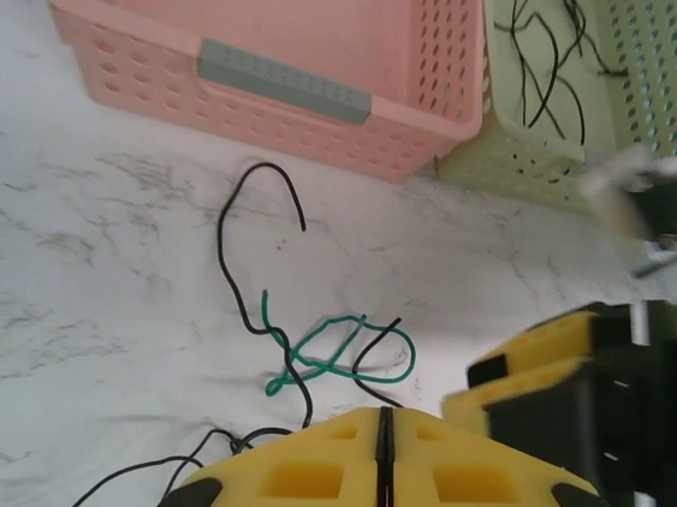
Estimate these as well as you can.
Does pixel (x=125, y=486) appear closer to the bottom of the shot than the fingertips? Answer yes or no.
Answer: Yes
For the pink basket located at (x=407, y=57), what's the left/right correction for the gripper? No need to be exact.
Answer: Right by 1 centimeter
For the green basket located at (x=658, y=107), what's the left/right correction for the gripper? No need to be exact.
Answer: Right by 23 centimeters
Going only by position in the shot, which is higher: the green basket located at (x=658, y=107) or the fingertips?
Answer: The green basket located at (x=658, y=107)
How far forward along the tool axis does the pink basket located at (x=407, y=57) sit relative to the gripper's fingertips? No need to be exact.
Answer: 32 centimeters
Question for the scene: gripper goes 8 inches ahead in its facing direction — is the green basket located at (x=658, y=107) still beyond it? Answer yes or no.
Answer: Yes
